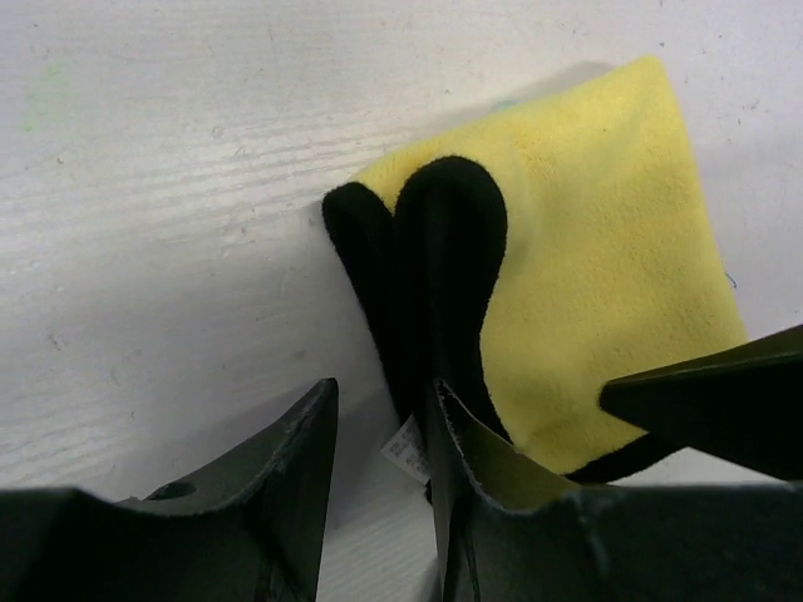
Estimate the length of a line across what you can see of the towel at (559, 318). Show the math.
True span ≈ 13.6 cm
Edge pixels: (484, 118), (618, 476)
Apparent span = √((618 − 484)² + (476 − 118)²) = 382 px
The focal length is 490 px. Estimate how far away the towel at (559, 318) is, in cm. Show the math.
Distance = focal length × true span / apparent span = 490 × 13.6 / 382 = 17.4 cm
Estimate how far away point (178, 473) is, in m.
0.133
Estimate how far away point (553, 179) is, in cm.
16.1
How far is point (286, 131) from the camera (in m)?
0.143
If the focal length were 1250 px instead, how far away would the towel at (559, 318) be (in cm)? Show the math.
Distance = focal length × true span / apparent span = 1250 × 13.6 / 382 = 44.5 cm
